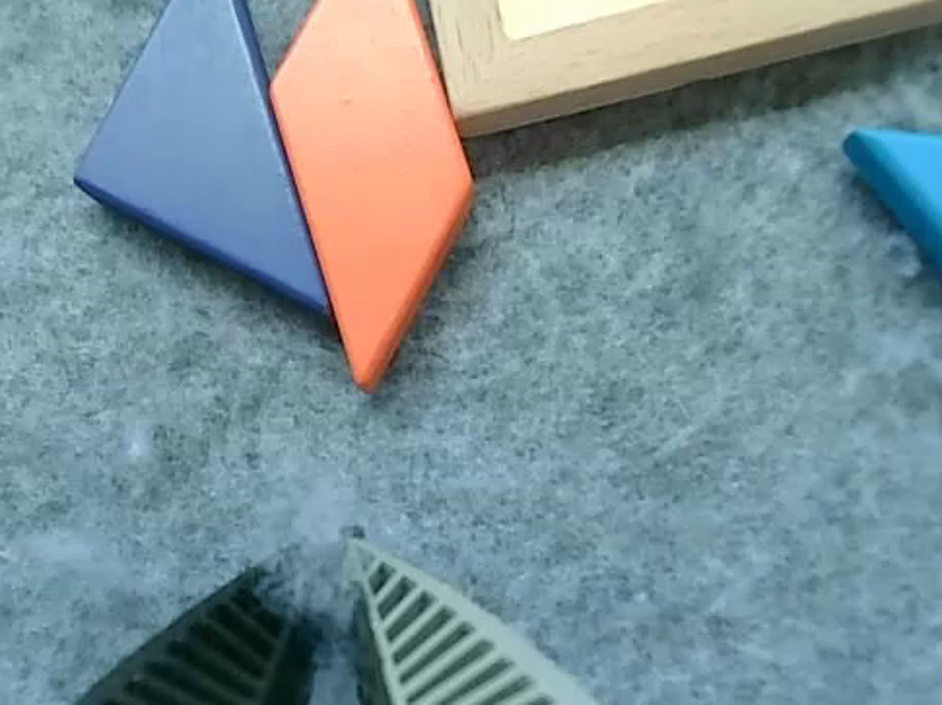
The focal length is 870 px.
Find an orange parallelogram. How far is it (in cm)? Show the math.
Location: (379, 164)
Edge pixels: (300, 192), (458, 145)
Span in pixels = √((458 - 300)² + (192 - 145)²) = 165 px
Actual span ≈ 2.5 cm
Distance from the camera = focal length × actual span / span in pixels = 870 × 2.5 / 165 = 13.2 cm
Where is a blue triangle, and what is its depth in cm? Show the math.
Location: (185, 154)
Edge pixels: (79, 185), (275, 131)
Span in pixels = √((275 - 79)² + (185 - 131)²) = 203 px
Actual span ≈ 3.3 cm
Distance from the camera = focal length × actual span / span in pixels = 870 × 3.3 / 203 = 14.1 cm
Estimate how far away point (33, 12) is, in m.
0.153
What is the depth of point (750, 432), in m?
0.130
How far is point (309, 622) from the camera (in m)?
0.133
